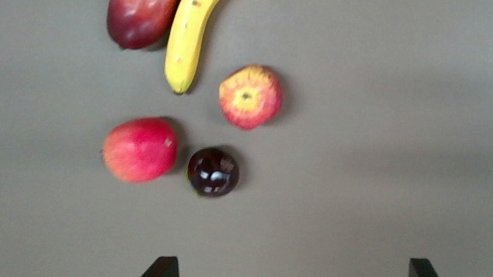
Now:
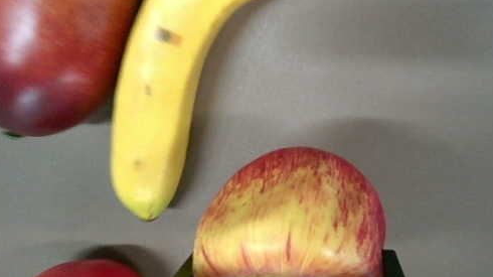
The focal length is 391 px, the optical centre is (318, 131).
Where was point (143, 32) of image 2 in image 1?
[185, 2]
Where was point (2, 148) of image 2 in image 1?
[102, 65]
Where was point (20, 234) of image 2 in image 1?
[106, 113]
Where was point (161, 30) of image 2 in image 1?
[193, 0]
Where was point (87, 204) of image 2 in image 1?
[144, 94]
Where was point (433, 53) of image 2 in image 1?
[309, 16]
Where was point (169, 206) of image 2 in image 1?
[187, 94]
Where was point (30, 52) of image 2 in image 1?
[140, 7]
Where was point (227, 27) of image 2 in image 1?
[218, 5]
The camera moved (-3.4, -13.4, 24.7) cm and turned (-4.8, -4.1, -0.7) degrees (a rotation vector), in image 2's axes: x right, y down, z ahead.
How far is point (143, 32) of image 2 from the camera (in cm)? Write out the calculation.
Match in image 1: (185, 2)
Lens distortion: small
Without the rotation = (185, 2) rotated by (4.8, 4.1, 0.7) degrees = (214, -34)
Disparity in x = 214 - 143 = 71 px
Pixels from centre = 214 - 318 = -104 px
Depth = (focal length · move right - pixels from centre · move ahead) / disparity = (391 · (-3.4) - (-104) · 24.7) / 71 = (-1329.4 - (-2568.8)) / 71 = 1239.4 / 71 = 17.5 cm
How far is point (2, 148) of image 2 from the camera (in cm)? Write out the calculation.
Match in image 1: (102, 65)
Lens distortion: small
Without the rotation = (102, 65) rotated by (4.8, 4.1, 0.7) degrees = (135, 31)
Disparity in x = 135 - 2 = 133 px
Pixels from centre = 135 - 318 = -183 px
Depth = (focal length · move right - pixels from centre · move ahead) / disparity = (391 · (-3.4) - (-183) · 24.7) / 133 = (-1329.4 - (-4520.1)) / 133 = 3190.7 / 133 = 24.0 cm
